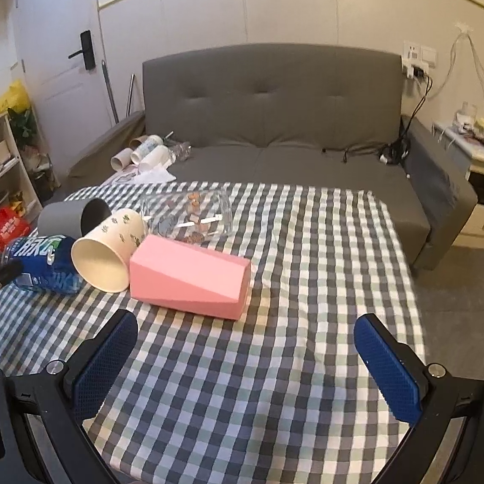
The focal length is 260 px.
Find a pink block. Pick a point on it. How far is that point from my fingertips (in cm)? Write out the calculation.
Where the fingertips would meet: at (249, 309), depth ≈ 12.9 cm
Pink block: at (170, 273), depth ≈ 19.8 cm
Forward = object depth − fingertip depth = 19.8 − 12.9 = 6.9 cm
Right of the fingertips ≈ -6.1 cm
Down from the fingertips ≈ -0.8 cm
Total distance = √(forward² + right² + down²) = √(6.9² + (-6.1)² + (-0.8)²) = 9.2 cm
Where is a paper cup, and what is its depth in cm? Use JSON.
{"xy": [100, 256], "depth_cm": 24.1}
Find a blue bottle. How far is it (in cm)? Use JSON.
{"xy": [48, 269], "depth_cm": 21.1}
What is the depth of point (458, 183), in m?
0.522
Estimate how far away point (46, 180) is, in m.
1.583
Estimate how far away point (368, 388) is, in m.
0.161
